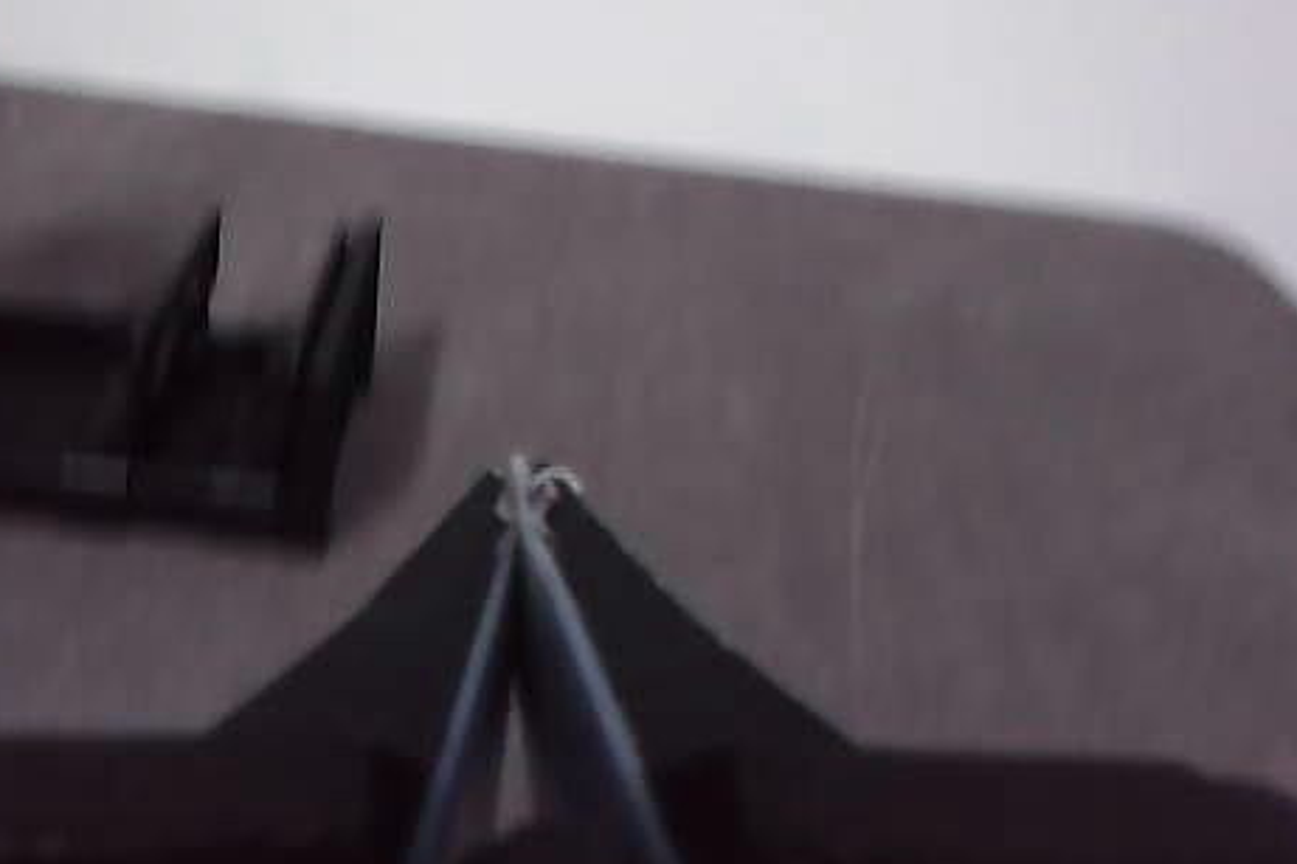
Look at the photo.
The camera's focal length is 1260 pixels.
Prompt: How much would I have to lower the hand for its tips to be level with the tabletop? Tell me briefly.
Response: I'd estimate 0.215 m.

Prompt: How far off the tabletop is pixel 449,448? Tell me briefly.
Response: Its height is 0.000 m.

